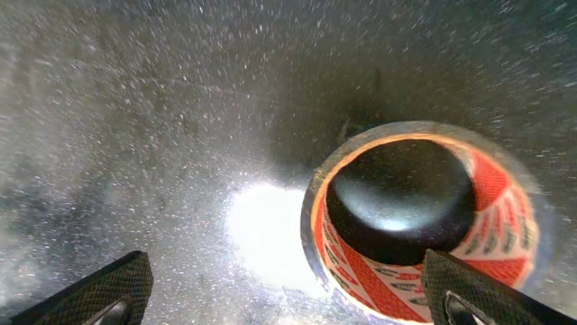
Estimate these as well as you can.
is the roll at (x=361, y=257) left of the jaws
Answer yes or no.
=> No
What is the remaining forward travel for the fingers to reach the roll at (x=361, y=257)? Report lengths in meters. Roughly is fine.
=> 0.05 m
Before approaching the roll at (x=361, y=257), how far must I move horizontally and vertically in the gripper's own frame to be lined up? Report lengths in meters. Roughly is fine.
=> 0.04 m right / 0.05 m down
